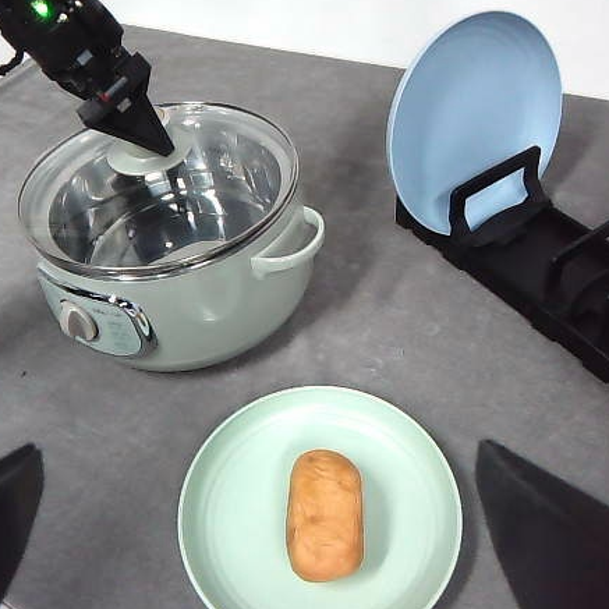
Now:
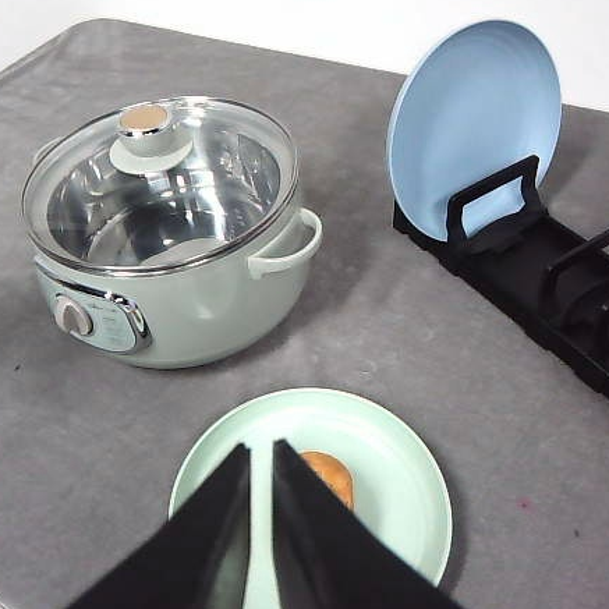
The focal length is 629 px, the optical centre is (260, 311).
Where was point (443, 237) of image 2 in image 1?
[446, 231]
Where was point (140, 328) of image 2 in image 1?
[145, 331]
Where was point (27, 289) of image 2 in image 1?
[31, 294]
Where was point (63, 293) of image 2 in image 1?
[67, 299]
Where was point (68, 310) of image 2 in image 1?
[73, 315]
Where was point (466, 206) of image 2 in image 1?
[468, 199]
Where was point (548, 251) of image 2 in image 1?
[552, 242]
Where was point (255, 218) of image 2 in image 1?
[257, 217]
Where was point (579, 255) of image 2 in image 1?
[583, 245]
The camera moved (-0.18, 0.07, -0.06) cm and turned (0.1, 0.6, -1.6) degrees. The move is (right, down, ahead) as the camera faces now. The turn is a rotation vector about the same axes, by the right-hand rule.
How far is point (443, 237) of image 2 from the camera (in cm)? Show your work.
Same point in image 1: (446, 231)
Lens distortion: small
Corrected for the turn = (446, 231) rotated by (-0.1, -0.6, 1.6) degrees = (441, 237)
Shift in x = 441 - 443 = -2 px, too small to triangulate
Depth: about 60.8 cm
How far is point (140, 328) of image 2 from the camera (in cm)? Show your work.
Same point in image 1: (145, 331)
Lens distortion: small
Corrected for the turn = (145, 331) rotated by (-0.1, -0.6, 1.6) degrees = (138, 329)
Shift in x = 138 - 140 = -2 px, too small to triangulate
Depth: about 49.6 cm
